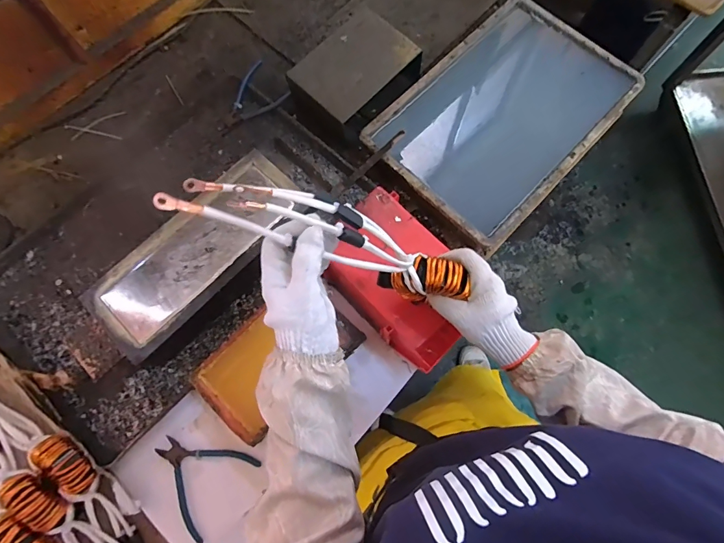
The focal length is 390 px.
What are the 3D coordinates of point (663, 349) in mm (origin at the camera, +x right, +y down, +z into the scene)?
(1039, 270, 1329)

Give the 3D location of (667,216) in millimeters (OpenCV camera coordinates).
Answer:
(1134, -204, 1430)

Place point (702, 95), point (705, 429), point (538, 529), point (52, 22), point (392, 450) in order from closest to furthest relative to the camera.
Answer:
point (538, 529) < point (705, 429) < point (392, 450) < point (52, 22) < point (702, 95)

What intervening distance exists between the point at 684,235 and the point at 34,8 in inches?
73.31

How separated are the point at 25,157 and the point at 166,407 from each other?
0.55 metres

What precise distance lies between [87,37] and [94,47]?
18 mm

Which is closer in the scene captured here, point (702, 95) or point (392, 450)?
point (392, 450)

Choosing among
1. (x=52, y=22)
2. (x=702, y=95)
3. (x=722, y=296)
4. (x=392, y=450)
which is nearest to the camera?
(x=392, y=450)

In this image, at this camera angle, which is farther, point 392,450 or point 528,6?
point 528,6

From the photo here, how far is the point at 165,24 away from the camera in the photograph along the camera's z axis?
0.82 metres

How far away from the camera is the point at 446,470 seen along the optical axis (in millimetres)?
283

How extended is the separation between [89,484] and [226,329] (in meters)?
0.27

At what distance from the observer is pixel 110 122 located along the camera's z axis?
2.490ft

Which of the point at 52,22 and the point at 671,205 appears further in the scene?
the point at 671,205

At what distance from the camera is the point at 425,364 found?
529 millimetres

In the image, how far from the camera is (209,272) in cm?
57.9

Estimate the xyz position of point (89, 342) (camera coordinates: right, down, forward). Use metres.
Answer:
(-0.386, 0.101, 0.562)

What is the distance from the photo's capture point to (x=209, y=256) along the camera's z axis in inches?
23.01

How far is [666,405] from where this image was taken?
1.29 m

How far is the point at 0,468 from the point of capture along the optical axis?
0.54 metres

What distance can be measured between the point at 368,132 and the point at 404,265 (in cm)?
33.8

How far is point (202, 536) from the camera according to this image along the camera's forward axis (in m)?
0.56

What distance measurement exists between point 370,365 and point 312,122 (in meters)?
0.44
